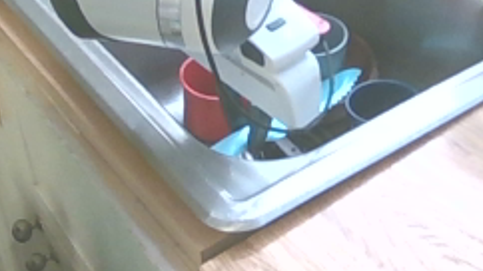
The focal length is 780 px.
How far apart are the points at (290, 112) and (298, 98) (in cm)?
1.7
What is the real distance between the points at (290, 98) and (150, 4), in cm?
18.1
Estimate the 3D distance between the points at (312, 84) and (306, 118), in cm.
3.7
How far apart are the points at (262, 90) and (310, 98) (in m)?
0.051
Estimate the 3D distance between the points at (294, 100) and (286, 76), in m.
0.026
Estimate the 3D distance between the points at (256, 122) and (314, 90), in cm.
11.8
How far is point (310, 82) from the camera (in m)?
0.746
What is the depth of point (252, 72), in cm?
77.8
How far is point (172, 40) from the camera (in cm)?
63.0
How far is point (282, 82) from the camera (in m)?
0.727
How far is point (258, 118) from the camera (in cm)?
84.6
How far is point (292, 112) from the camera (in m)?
0.746
